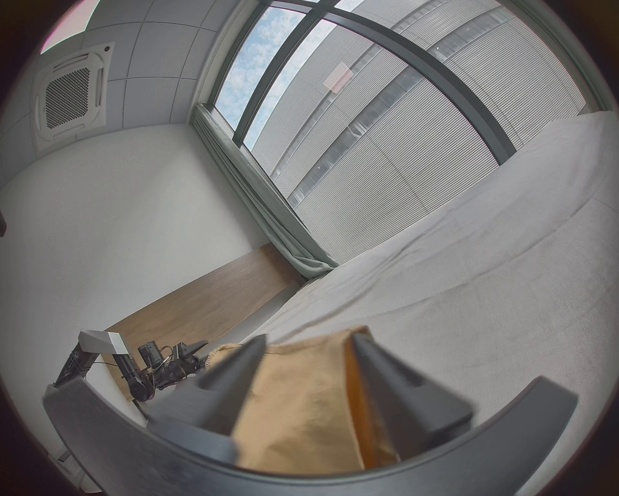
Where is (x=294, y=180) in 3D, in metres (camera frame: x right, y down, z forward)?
(-0.117, -0.531, 1.249)

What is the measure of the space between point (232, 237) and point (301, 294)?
0.731 meters

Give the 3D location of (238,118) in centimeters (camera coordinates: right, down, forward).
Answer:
(-77.6, -142.3, 147.3)

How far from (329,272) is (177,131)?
7.706 feet

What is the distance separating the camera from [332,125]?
94.9 centimetres

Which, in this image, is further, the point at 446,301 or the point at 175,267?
the point at 175,267

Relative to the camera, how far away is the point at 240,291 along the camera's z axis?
107.8 centimetres

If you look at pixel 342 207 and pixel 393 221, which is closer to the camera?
pixel 393 221

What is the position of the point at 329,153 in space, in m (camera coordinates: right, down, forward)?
(0.140, -0.632, 1.030)

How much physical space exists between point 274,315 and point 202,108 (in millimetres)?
2359

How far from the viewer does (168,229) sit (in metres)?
1.016

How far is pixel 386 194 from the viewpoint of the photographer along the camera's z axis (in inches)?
36.40

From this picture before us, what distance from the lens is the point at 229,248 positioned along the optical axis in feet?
4.096

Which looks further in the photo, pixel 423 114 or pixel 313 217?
pixel 313 217

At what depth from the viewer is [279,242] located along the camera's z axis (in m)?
1.316

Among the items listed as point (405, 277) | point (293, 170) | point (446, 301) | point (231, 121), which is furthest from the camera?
point (231, 121)

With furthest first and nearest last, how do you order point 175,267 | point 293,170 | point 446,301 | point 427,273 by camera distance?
1. point 293,170
2. point 175,267
3. point 427,273
4. point 446,301

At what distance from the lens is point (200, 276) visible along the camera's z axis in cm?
101.7

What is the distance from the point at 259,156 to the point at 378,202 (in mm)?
1132

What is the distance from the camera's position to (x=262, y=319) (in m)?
1.131

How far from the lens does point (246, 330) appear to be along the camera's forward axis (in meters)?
1.017

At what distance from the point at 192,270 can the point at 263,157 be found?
3.601 feet

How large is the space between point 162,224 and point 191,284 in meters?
0.556
